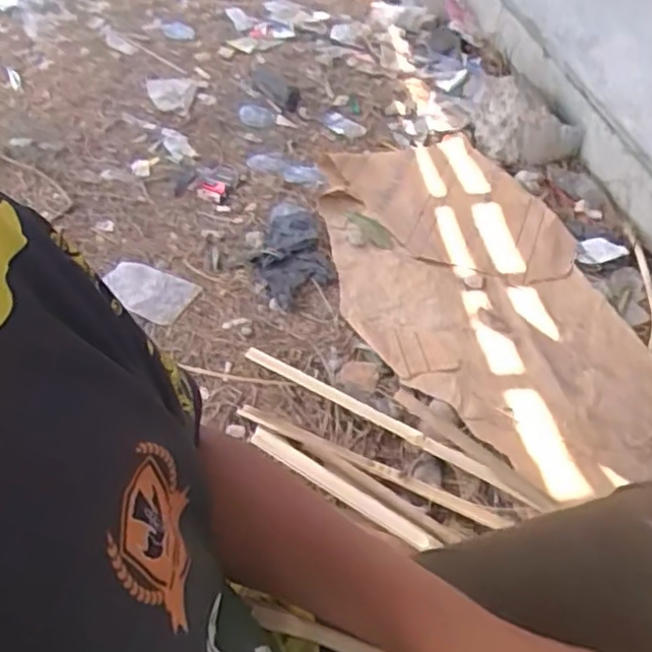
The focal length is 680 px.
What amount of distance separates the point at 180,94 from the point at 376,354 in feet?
2.991

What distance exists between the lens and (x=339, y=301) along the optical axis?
4.211 ft

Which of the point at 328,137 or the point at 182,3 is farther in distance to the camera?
the point at 182,3

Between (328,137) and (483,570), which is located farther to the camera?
(328,137)

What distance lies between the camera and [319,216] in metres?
1.429

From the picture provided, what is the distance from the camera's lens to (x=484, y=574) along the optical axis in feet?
1.514

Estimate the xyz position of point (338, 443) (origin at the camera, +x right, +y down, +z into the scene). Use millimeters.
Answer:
(20, 181, 1046)

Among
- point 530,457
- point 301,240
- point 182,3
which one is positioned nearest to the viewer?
point 530,457

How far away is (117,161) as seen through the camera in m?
1.461

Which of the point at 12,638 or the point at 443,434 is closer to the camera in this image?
the point at 12,638

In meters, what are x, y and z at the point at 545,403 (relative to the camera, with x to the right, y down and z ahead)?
(0.369, 0.130, 1.136)

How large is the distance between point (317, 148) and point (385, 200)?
24.2 centimetres

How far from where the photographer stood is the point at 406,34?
7.042 ft

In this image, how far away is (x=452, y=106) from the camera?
1.862m

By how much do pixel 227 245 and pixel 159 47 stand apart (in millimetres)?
817

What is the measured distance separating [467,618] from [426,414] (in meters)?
0.708

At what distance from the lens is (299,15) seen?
84.76 inches

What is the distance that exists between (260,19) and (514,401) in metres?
1.503

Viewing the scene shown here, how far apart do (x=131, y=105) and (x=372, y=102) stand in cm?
63.1

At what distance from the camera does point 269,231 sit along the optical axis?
4.496 ft

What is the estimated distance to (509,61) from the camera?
1.982 m

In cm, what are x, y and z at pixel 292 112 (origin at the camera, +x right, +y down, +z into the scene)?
(-8.3, -54.0, 171.1)

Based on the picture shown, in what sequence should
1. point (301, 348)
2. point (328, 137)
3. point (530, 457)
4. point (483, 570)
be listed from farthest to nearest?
1. point (328, 137)
2. point (301, 348)
3. point (530, 457)
4. point (483, 570)
